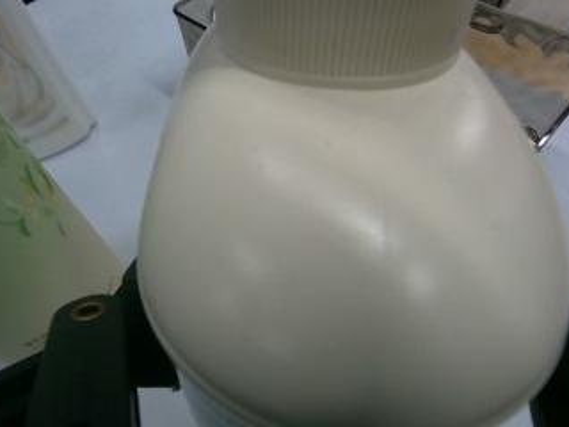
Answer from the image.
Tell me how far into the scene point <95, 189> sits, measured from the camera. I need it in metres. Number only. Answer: 0.292
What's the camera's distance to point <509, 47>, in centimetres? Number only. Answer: 28.4
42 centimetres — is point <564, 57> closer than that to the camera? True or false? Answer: true
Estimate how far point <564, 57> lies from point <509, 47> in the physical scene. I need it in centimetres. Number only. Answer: 3.6
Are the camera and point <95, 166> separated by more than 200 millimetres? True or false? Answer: true
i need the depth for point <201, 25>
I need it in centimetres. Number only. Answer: 27.3
